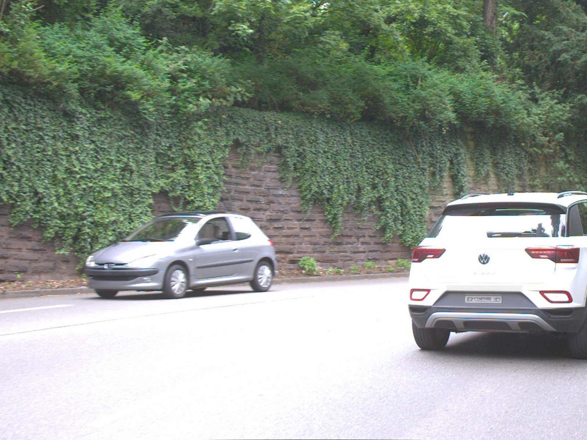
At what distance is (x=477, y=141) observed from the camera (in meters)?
34.0

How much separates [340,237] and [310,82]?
14.3 feet

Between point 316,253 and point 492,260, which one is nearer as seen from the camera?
point 492,260

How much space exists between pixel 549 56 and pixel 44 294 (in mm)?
21692

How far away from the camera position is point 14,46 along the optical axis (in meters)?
22.1

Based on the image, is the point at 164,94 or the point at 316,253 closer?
the point at 164,94

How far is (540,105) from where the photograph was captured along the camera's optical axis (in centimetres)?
3660

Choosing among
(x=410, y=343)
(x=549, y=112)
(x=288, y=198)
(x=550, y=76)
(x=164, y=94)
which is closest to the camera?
(x=410, y=343)

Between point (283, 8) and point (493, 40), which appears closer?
point (283, 8)

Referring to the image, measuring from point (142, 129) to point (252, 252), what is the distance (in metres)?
4.92

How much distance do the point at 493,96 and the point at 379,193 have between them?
4.95 metres

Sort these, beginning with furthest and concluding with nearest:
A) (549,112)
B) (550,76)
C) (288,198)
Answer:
(550,76) > (549,112) > (288,198)

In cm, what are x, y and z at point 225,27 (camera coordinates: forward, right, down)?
(2831, -152, -432)

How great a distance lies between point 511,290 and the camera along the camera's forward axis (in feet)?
36.0

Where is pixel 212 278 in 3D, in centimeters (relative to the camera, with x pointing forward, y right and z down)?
(2079, -133, 96)

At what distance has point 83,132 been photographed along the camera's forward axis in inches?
943

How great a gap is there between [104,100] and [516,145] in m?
14.3

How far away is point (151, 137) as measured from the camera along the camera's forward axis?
2539cm

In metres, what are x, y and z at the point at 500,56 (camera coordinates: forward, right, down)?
(36.82, 6.09, -4.77)

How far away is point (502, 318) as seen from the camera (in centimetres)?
1103

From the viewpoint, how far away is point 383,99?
31347 millimetres

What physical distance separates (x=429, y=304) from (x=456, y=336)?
1.25 feet

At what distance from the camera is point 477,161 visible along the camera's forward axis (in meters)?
33.7
